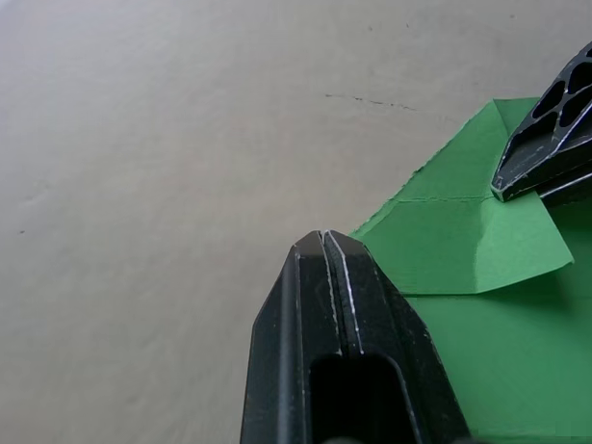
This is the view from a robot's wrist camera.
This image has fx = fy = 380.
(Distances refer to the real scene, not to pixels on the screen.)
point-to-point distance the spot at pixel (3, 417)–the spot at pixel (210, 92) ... 11 cm.
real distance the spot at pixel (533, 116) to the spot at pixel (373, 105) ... 5 cm.
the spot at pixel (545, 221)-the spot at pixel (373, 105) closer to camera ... The spot at pixel (545, 221).
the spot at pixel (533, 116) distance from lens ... 11 cm.
